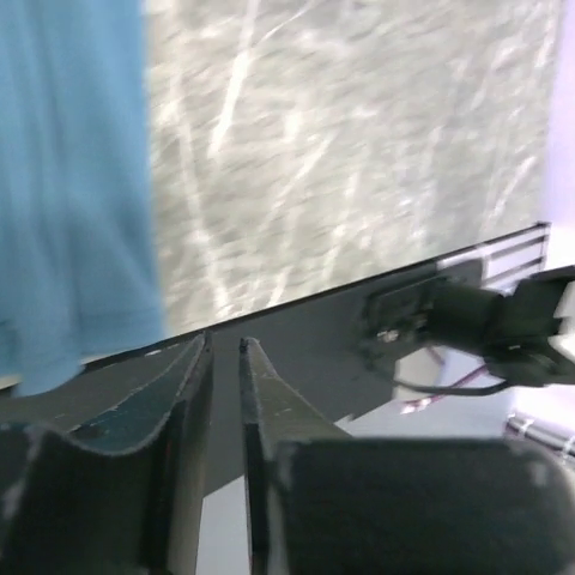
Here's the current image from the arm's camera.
(1) How far must you still advance to be level with the teal cloth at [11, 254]?
Solution: 2.3 inches
(2) Does the teal cloth appear on the left or right relative to the tool tip?
Solution: left
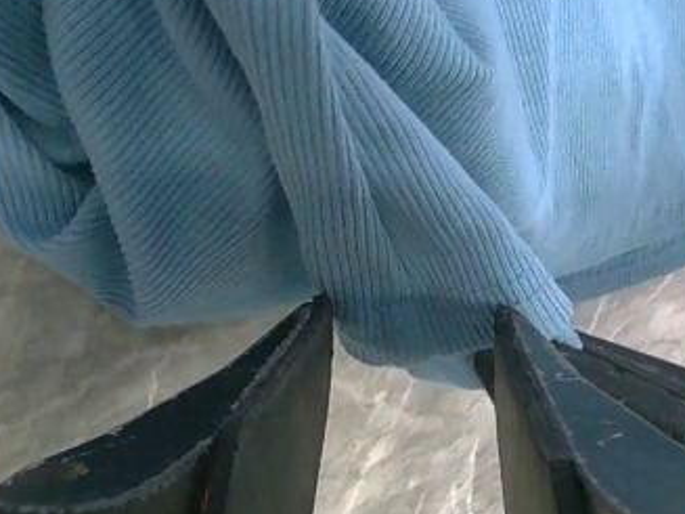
(3) How far must you still advance to be level with the teal cloth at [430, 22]?
Solution: 1.5 inches
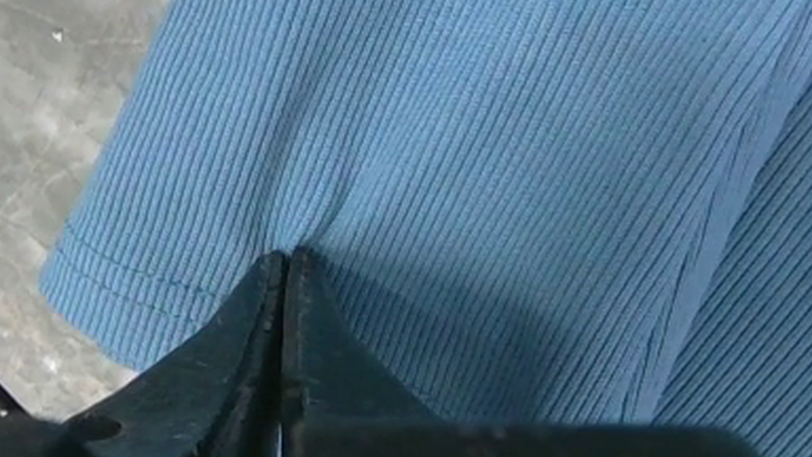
(4) How far must you still advance to be level with the teal cloth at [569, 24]?
Solution: 0.4 inches
